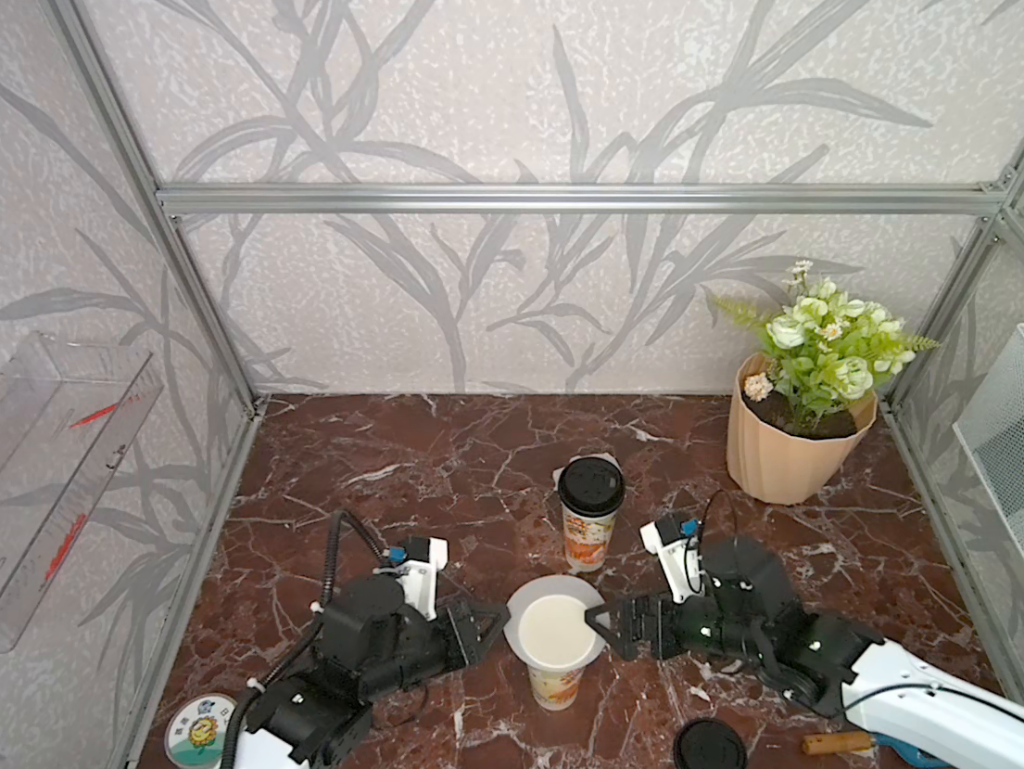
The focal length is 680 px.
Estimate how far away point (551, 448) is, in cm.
116.2
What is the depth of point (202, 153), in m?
0.931
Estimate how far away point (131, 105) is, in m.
0.869
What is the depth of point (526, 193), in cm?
96.5
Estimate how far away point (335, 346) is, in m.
1.189
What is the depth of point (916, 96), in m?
0.878
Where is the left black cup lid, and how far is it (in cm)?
(587, 486), 88.1 cm
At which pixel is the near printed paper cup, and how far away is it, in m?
(588, 537), 0.920 m
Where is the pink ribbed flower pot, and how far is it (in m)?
(772, 459), 0.981 m
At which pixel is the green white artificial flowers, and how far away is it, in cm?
(826, 348), 85.3 cm
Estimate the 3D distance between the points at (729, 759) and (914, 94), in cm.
86.9
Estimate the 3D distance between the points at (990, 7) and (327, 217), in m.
0.885
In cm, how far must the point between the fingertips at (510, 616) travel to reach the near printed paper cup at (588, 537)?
19.4
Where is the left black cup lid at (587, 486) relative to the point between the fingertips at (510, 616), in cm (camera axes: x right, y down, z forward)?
9.5, -14.1, 11.2
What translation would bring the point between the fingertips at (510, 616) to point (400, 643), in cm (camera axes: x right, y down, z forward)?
-10.1, 0.1, -10.6
